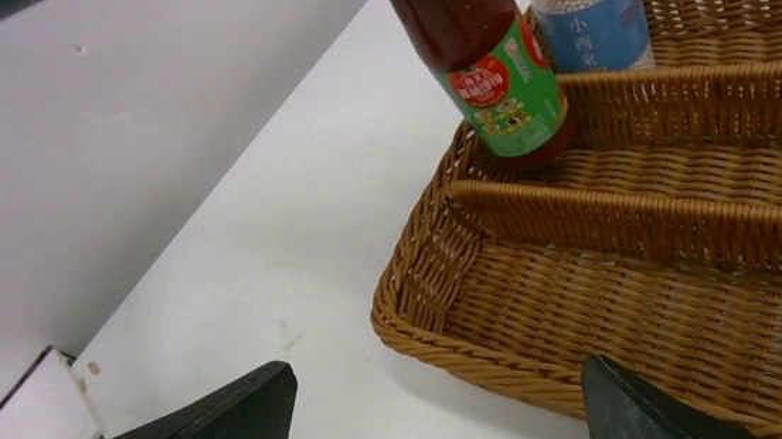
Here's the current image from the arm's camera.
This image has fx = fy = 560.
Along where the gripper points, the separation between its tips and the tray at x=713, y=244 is 10.7 cm.
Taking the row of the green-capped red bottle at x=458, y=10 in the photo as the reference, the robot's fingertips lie below it.
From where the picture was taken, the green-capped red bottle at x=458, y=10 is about 25.0 cm away.
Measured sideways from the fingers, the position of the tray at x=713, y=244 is 12.8 cm to the right.
